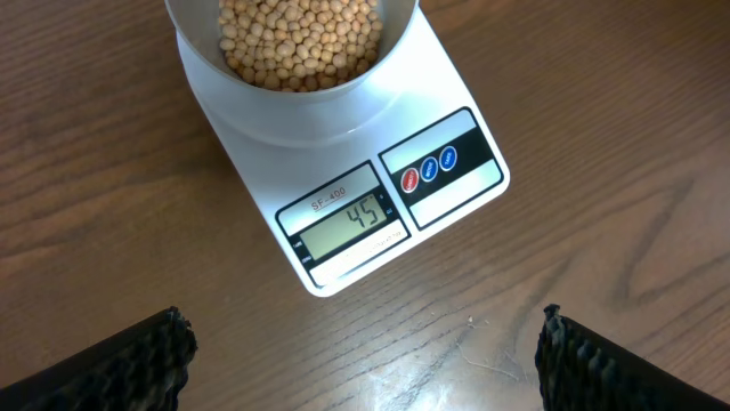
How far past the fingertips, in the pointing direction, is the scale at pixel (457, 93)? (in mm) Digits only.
175
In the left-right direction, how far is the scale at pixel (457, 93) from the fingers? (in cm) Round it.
right: 6
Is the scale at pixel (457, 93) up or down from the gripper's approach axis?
up
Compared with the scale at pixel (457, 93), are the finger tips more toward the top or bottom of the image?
bottom
